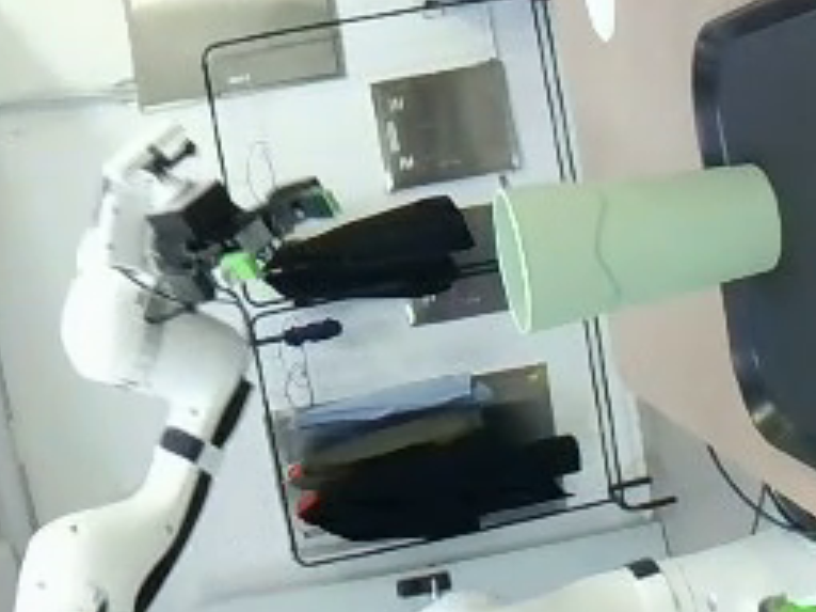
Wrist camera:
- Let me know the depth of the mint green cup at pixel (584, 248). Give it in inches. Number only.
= 24.8
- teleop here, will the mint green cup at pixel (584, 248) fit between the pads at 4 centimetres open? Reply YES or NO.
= NO
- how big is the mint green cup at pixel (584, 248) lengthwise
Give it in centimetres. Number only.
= 17.0
